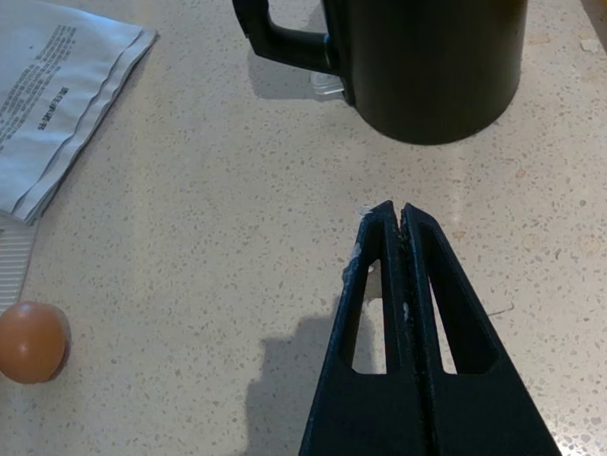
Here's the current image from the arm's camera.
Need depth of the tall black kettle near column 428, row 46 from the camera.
About 284 mm
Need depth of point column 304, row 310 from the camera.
About 344 mm
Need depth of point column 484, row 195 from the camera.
About 338 mm
